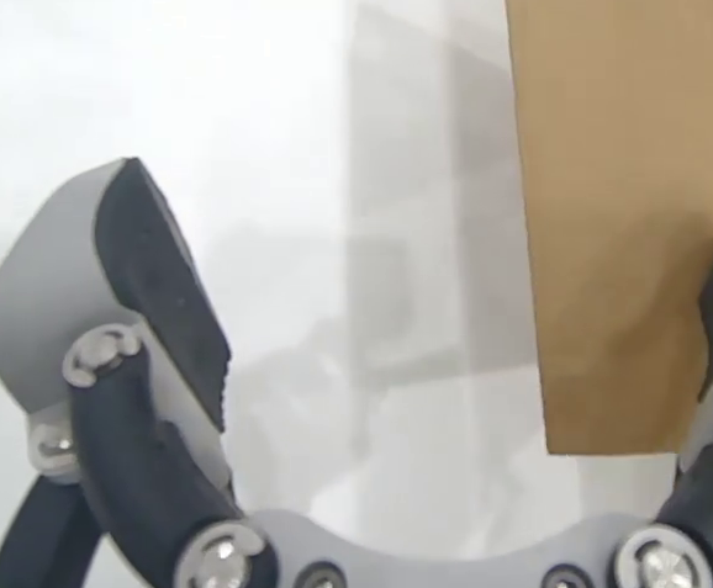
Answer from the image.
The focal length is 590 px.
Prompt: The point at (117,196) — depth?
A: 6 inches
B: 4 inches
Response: B

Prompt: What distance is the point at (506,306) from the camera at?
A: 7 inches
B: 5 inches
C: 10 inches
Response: C

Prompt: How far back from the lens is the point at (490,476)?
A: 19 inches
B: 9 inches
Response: B

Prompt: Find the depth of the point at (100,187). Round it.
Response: 4 inches

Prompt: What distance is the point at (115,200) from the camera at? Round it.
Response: 4 inches

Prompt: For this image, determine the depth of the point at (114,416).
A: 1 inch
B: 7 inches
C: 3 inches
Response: C

